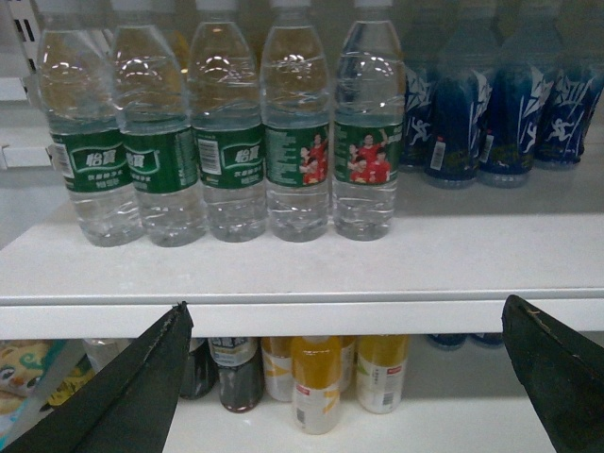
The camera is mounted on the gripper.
depth order the surface at [511, 312] vs the surface at [311, 375] - farther: surface at [311, 375]
camera-to-surface at [84, 284] distance (cm): 33.3
straight-line distance the surface at [208, 431] to the surface at [84, 284] (cm): 31.0
closest to lens, the surface at [208, 431] or the surface at [162, 309]: surface at [162, 309]
the surface at [382, 437] z distance from camera (cm): 52.1
lens-to-surface at [231, 75] distance (cm): 31.7
